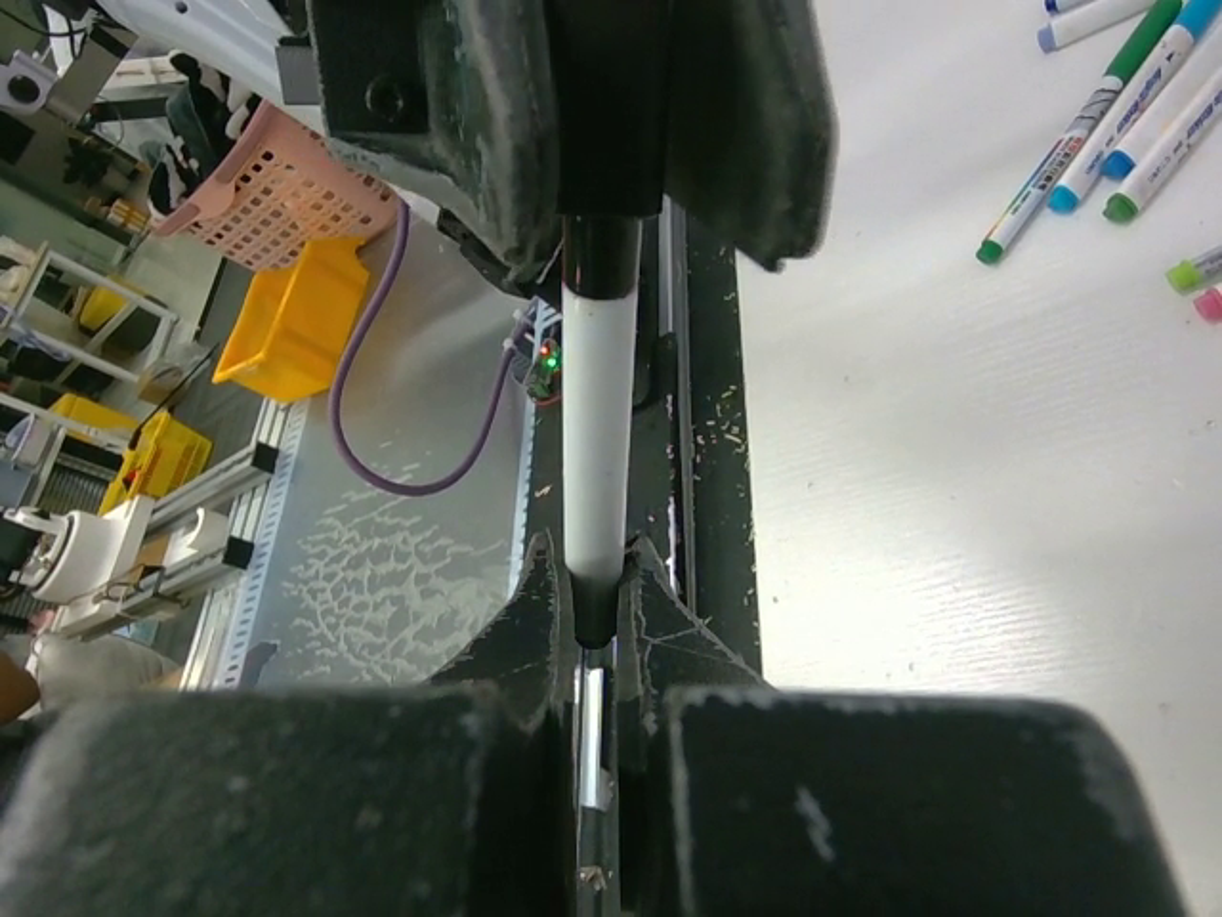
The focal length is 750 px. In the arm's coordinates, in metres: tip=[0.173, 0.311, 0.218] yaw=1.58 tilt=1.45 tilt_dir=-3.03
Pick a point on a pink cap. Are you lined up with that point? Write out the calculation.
Pink cap: at (1211, 300)
Going straight down, the gripper lands at: (928, 713)
Gap right in the image ≈ 0.137 m
Gap up in the image ≈ 0.134 m
Image right, in the arm's axes = (cos(yaw), sin(yaw)) = (cos(1.58), sin(1.58)) = (-0.009, 1.000)
Image up, in the arm's axes = (-sin(yaw), cos(yaw)) = (-1.000, -0.009)
Move = gap right · image right + gap up · image up = 0.137 · (-0.009, 1.000) + 0.134 · (-1.000, -0.009) = (-0.135, 0.136) m
New position = tip + move = (0.173, 0.311) + (-0.135, 0.136) = (0.038, 0.447) m
Distance to move = √((-0.135)² + 0.136²) = 0.192 m
Lined up (within 0.02 m)? 0.192 ≥ 0.02, so no
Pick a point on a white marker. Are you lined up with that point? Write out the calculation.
White marker: at (1190, 128)
Going straight down, the gripper lands at: (928, 713)
Gap right in the image ≈ 0.158 m
Gap up in the image ≈ 0.217 m
Image right, in the arm's axes = (cos(yaw), sin(yaw)) = (cos(1.58), sin(1.58)) = (-0.009, 1.000)
Image up, in the arm's axes = (-sin(yaw), cos(yaw)) = (-1.000, -0.009)
Move = gap right · image right + gap up · image up = 0.158 · (-0.009, 1.000) + 0.217 · (-1.000, -0.009) = (-0.218, 0.156) m
New position = tip + move = (0.173, 0.311) + (-0.218, 0.156) = (-0.045, 0.467) m
Distance to move = √((-0.218)² + 0.156²) = 0.268 m
Lined up (within 0.02 m)? 0.268 ≥ 0.02, so no
